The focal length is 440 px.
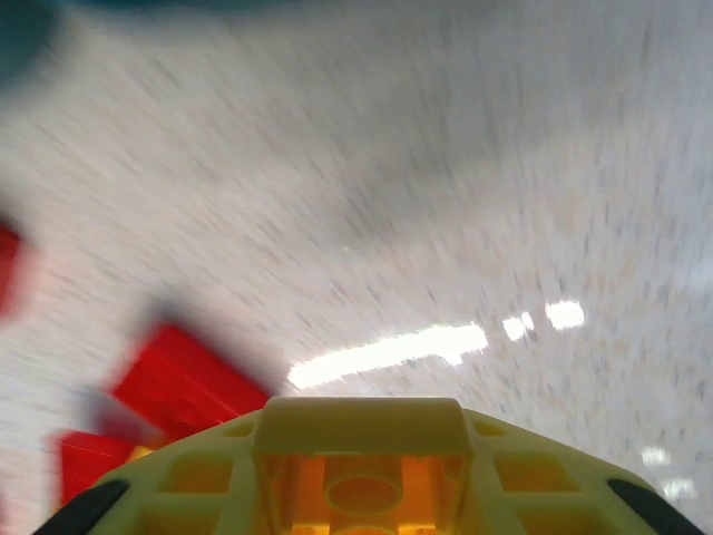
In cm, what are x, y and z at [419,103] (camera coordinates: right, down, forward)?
(2.1, -5.9, 15.1)

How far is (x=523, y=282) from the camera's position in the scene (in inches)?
6.58

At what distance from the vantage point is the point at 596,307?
0.548 feet

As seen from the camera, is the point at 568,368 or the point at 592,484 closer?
the point at 592,484

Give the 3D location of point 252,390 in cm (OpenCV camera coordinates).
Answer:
(-4.6, 5.1, 18.7)

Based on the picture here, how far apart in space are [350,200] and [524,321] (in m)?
0.083

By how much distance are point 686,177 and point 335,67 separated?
5.01 inches

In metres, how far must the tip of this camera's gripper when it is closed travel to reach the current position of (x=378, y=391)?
0.098

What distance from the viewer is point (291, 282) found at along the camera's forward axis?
0.177 meters

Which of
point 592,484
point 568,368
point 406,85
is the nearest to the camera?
point 592,484

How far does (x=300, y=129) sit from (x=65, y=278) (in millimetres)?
123

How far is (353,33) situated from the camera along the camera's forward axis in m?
0.146

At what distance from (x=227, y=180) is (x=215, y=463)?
121 millimetres

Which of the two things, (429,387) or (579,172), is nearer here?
(579,172)

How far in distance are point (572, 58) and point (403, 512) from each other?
0.144 m

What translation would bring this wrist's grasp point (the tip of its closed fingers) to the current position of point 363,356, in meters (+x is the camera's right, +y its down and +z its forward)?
(0.001, 0.001, 0.091)

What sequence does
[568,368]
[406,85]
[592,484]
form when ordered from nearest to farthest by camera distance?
[592,484], [406,85], [568,368]

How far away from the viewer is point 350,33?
146 millimetres

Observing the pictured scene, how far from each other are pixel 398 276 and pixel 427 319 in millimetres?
21

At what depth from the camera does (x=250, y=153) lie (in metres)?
0.162

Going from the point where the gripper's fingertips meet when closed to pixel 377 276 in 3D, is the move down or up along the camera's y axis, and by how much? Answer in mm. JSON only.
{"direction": "up", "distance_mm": 33}

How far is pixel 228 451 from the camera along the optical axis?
7.1 centimetres

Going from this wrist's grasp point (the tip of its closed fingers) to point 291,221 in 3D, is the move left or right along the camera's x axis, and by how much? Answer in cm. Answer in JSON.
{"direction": "left", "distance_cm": 2.7}

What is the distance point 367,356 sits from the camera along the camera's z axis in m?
0.184

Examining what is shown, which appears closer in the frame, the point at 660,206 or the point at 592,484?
the point at 592,484

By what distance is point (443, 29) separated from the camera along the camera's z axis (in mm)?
143

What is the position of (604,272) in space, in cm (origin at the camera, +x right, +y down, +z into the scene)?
(9.2, 0.0, 16.2)
